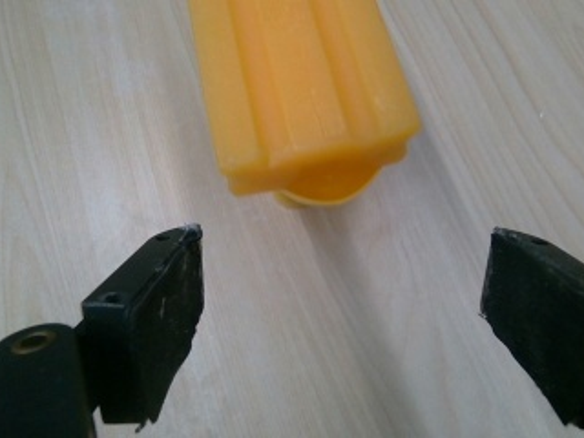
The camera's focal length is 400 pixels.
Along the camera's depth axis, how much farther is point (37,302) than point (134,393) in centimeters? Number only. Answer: 14.1
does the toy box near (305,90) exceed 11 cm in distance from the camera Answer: yes
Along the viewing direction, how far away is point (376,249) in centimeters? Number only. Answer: 20.8
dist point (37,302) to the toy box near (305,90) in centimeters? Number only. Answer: 17.8
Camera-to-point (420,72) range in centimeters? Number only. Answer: 23.9
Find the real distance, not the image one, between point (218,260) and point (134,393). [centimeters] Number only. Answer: 14.3
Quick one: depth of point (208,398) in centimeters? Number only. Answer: 19.1
